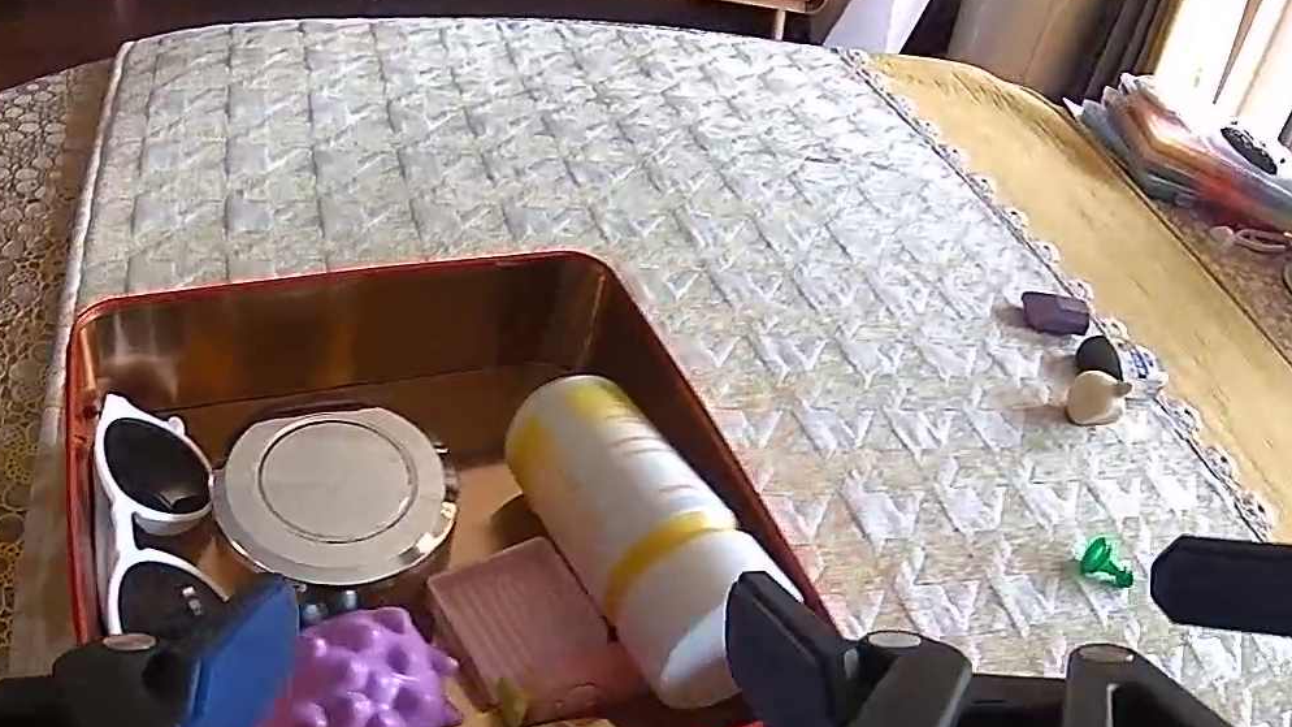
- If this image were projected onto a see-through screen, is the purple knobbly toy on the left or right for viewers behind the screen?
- Right
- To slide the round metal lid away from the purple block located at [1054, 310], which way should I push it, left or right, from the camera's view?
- Left
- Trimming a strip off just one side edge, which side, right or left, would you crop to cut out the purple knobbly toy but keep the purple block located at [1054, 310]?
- Left
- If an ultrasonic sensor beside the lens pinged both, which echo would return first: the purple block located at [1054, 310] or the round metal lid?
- The round metal lid
